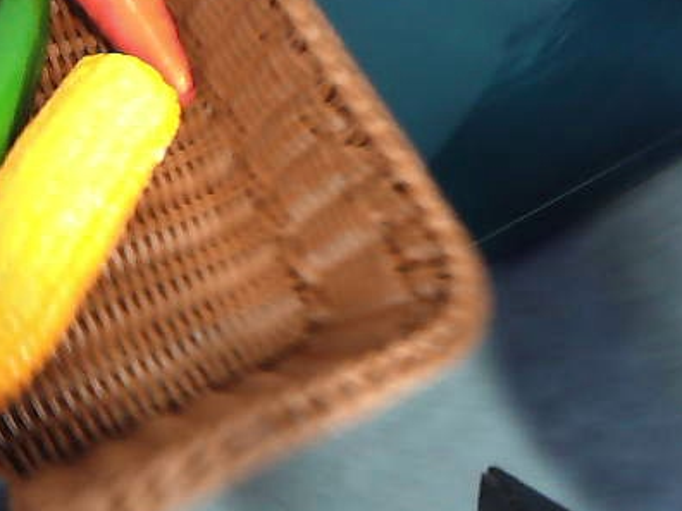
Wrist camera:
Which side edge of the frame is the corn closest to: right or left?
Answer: Left
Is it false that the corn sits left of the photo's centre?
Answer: No
